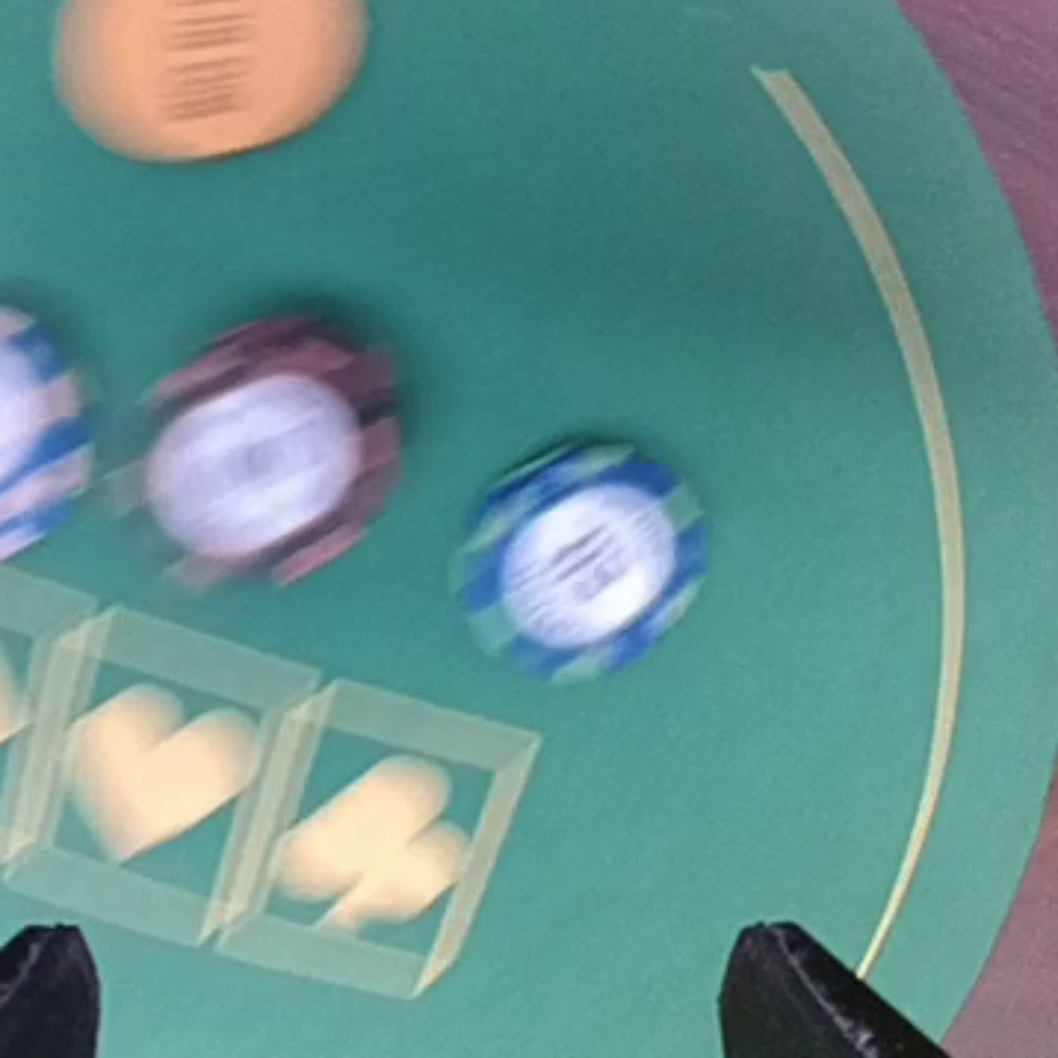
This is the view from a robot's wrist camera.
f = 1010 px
Input: If a text caption were centered exactly between the orange disc near x=211, y=36 and the blue marker disc near x=586, y=551, on which side of the caption would the orange disc near x=211, y=36 be: right or left?
(A) right
(B) left
Output: (B) left
Input: When the blue marker disc near x=586, y=551 is pulled away from the orange disc near x=211, y=36, which side of the blue marker disc near x=586, y=551 goes first, left or right?
(A) left
(B) right
Output: (B) right
Input: If a waterline drawn on the image rose steadily from its bottom edge, which of the orange disc near x=211, y=36 or the blue marker disc near x=586, y=551 would it reach first?
(A) the blue marker disc
(B) the orange disc
Output: (A) the blue marker disc
